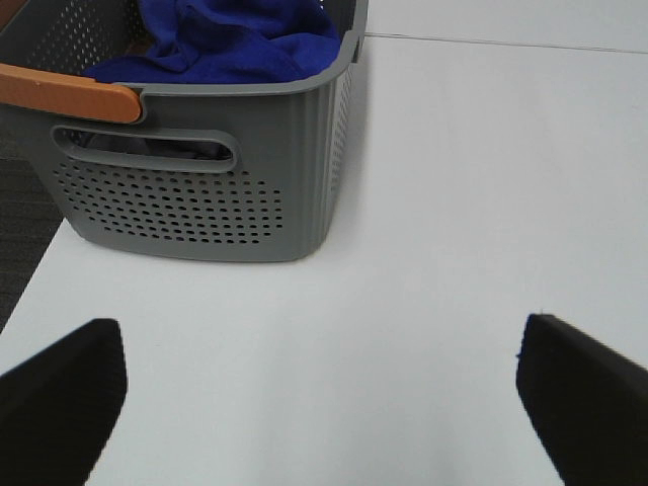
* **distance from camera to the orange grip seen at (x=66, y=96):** 28.9 centimetres
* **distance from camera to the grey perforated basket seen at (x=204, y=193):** 35.9 centimetres
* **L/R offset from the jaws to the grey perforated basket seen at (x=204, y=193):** 8.1 centimetres left
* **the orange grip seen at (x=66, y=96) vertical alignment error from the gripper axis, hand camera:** 3.6 centimetres up
